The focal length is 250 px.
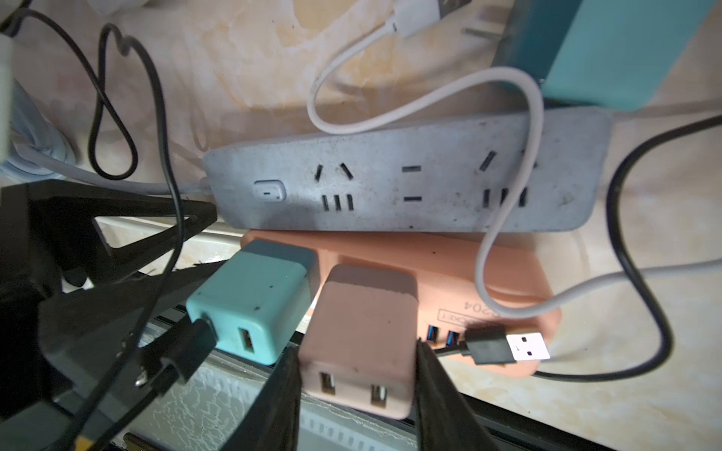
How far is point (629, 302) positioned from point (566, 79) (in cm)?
12.3

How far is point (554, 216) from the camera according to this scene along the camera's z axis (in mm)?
101

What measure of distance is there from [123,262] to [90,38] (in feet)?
0.430

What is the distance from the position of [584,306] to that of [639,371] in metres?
0.052

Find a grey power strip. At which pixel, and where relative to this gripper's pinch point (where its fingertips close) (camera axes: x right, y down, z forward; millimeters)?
[410,187], offset (24, -64, 17)

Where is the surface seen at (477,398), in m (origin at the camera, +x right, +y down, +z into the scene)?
(0.094, 0.127, 0.191)

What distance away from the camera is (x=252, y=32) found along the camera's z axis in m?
0.129

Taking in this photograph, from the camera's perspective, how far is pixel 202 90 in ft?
0.490

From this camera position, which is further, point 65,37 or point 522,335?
point 65,37

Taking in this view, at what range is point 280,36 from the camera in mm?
126

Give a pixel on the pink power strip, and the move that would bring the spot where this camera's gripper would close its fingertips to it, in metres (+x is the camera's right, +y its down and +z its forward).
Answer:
(469, 273), offset (0.053, -0.028, 0.021)

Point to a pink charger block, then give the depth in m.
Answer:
(363, 332), 0.090 m

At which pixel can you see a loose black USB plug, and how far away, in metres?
(508, 346), 0.114 metres

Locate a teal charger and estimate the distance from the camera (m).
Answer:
(254, 296), 0.109 m

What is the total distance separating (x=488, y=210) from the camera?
4.21 inches

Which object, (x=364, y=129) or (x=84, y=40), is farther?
(x=84, y=40)

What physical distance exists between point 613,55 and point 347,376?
0.415ft

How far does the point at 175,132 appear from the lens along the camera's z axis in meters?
0.167

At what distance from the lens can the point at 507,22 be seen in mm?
100

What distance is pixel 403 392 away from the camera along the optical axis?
0.262ft

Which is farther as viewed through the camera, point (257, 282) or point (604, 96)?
point (257, 282)

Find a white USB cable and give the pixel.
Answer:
(535, 128)

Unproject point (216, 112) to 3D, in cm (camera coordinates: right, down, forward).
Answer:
(-8.2, -6.0, 15.3)
